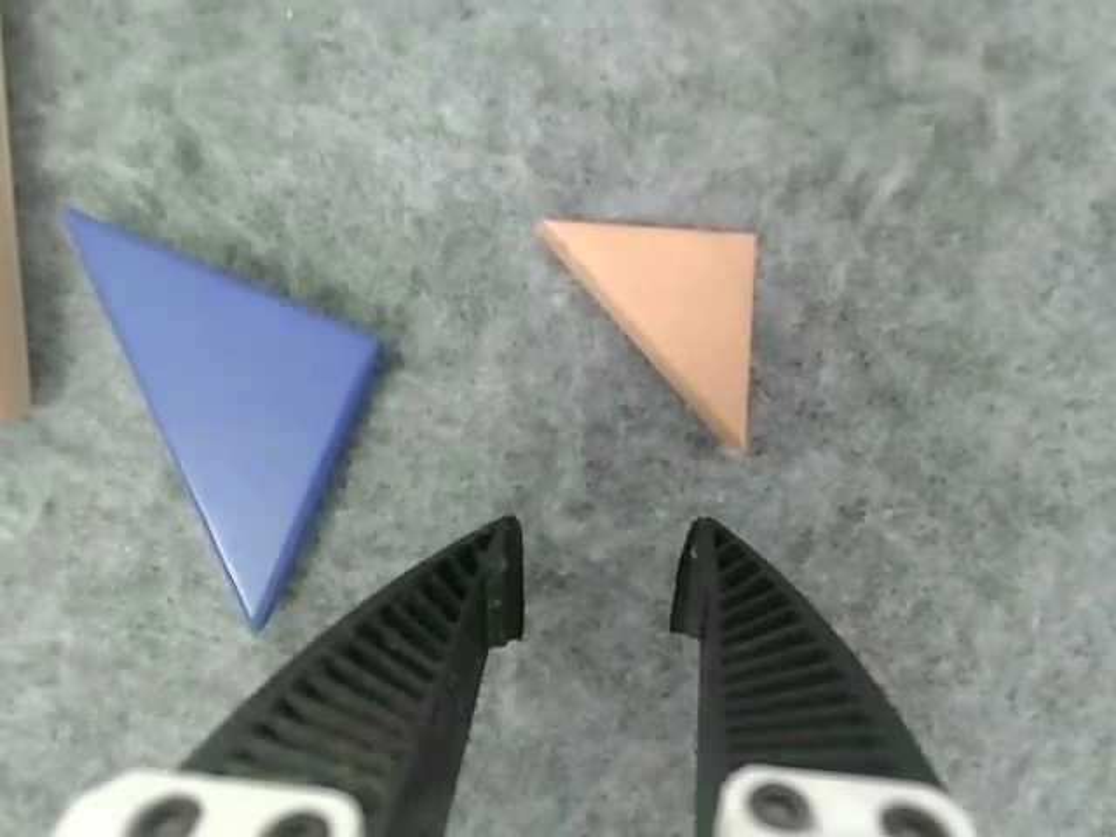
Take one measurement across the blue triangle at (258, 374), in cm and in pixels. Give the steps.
True span ~ 3.1 cm
Endpoints: (156, 422), (354, 329)
Apparent span = sqrt((354 - 156)**2 + (422 - 329)**2) = 219 px
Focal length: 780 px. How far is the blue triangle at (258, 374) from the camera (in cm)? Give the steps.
Depth = focal length * true span / apparent span = 780 * 3.1 / 219 = 11.0 cm
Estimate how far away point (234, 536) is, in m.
0.116
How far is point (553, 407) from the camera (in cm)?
12.9
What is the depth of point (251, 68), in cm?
12.2
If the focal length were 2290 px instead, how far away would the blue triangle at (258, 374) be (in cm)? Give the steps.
Depth = focal length * true span / apparent span = 2290 * 3.1 / 219 = 32.4 cm
